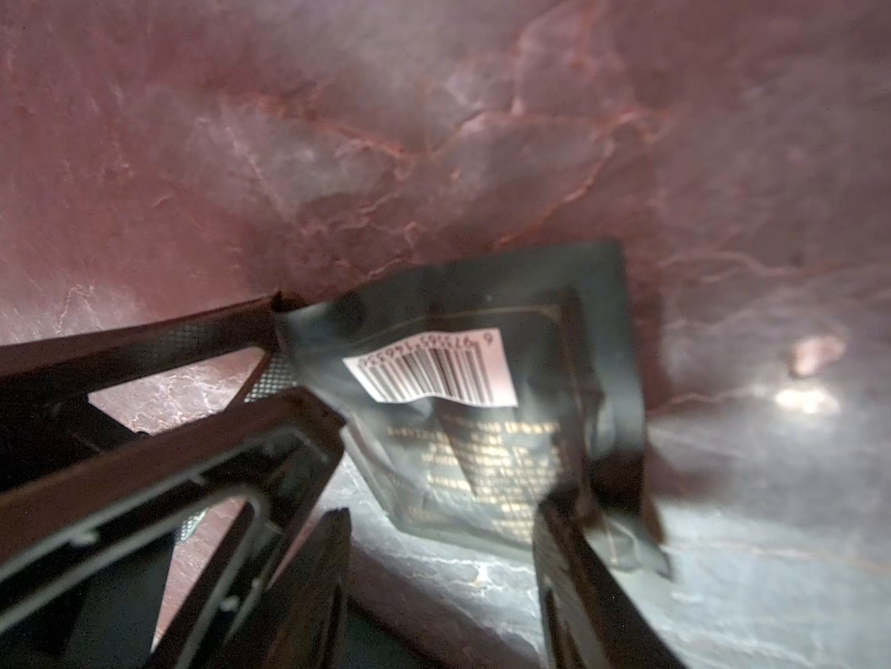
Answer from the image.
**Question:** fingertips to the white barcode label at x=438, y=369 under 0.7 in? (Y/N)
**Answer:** N

